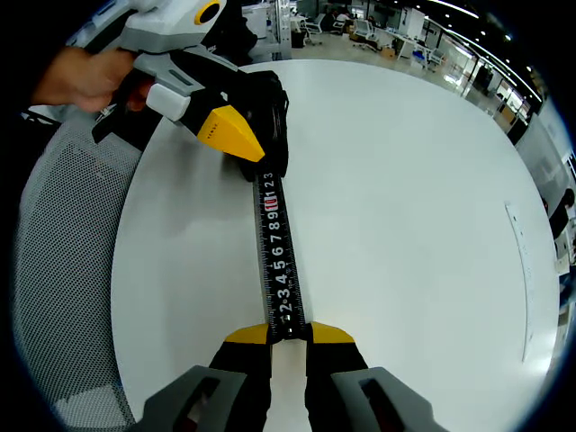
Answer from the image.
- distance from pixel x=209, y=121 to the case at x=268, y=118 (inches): 1.9
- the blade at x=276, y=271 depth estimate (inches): 4.6
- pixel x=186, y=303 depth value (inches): 5.2
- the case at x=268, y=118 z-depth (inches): 5.3
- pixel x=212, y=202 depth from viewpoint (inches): 6.4
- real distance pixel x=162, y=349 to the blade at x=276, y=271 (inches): 5.2
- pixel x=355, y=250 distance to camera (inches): 5.6
